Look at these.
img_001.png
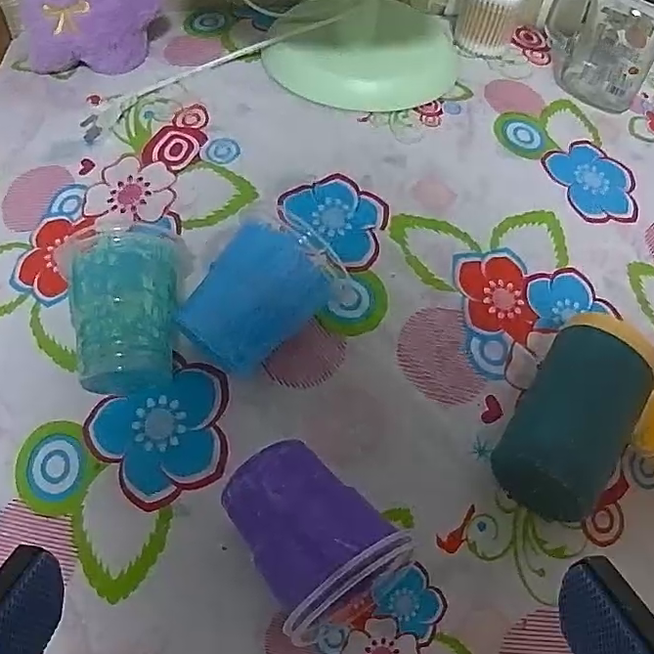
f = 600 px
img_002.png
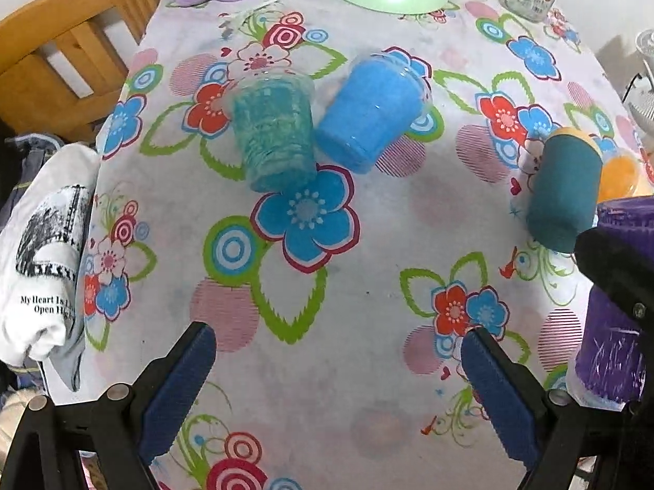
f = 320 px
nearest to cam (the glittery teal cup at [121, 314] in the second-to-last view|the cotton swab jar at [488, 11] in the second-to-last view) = the glittery teal cup
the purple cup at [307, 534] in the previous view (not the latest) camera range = 25.2 cm
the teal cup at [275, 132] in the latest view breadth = 5.9 cm
